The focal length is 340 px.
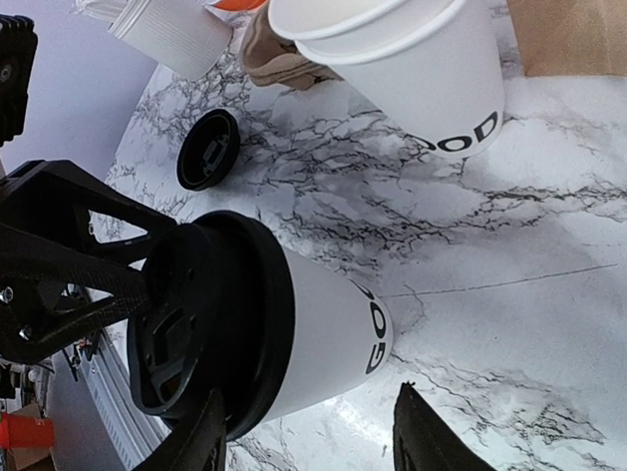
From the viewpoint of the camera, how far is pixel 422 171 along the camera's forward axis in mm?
205

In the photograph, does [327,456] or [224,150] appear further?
[224,150]

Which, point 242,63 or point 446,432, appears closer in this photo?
point 446,432

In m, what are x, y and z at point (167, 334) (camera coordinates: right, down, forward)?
(-0.050, 0.034, 0.108)

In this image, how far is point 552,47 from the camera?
5.62 inches

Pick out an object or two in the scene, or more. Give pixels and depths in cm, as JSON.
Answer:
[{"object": "takeout coffee", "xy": [325, 335], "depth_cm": 12.1}, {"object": "loose flat black lid", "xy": [207, 148], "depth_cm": 35.4}]

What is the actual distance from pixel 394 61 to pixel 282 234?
17.5cm

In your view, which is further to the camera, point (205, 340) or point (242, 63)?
point (242, 63)

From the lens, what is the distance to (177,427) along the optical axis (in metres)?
0.070

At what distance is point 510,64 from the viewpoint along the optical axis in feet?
0.591

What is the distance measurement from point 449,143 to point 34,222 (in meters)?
0.218

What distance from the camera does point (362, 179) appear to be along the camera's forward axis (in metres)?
0.231

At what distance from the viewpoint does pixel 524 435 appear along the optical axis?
129 millimetres

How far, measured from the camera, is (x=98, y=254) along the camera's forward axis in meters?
0.161

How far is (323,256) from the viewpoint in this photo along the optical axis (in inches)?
9.22

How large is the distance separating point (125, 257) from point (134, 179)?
0.405 meters

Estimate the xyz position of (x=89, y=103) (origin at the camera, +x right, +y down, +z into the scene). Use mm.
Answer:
(-474, -280, 584)

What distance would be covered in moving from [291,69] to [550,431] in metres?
0.274
